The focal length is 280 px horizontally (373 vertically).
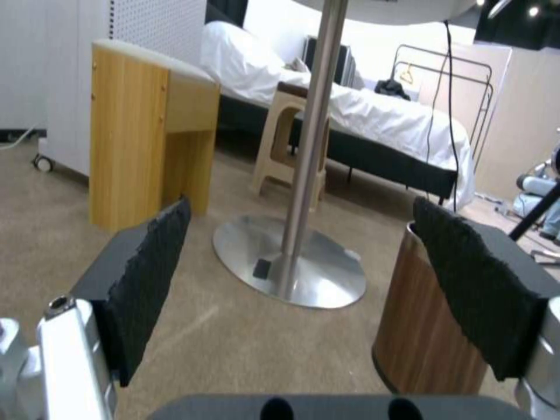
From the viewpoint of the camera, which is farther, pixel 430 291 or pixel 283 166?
pixel 283 166

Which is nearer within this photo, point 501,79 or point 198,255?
point 198,255

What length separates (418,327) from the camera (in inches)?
21.91

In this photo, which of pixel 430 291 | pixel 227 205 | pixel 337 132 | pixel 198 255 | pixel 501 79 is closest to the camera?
pixel 430 291

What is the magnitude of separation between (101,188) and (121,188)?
0.070 meters

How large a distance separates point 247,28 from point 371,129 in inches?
76.05

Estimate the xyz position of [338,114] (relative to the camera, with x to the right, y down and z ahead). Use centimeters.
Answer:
(38.4, -45.9, 186.7)

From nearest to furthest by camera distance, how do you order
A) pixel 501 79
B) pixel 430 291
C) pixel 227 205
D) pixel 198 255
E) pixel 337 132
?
1. pixel 430 291
2. pixel 198 255
3. pixel 227 205
4. pixel 337 132
5. pixel 501 79

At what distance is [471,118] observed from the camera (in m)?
4.350

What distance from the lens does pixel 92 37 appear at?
0.941 metres

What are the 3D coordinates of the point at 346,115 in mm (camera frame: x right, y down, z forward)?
(431, -447, 1853)

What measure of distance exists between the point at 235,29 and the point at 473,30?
4161 millimetres

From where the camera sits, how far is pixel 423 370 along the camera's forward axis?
0.554 m

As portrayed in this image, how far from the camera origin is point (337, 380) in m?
0.596

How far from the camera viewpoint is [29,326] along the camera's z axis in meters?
0.519

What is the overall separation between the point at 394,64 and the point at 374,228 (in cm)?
339.0

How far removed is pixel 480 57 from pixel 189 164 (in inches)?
198.30

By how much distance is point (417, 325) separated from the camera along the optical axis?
1.831 ft

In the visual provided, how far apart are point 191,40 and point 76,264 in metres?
0.914

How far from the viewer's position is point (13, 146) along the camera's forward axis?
1238 mm

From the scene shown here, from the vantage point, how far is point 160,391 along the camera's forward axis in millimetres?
480

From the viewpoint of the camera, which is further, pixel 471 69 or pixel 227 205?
pixel 471 69

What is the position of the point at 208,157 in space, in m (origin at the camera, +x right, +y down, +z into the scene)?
(-0.282, -0.144, 1.101)
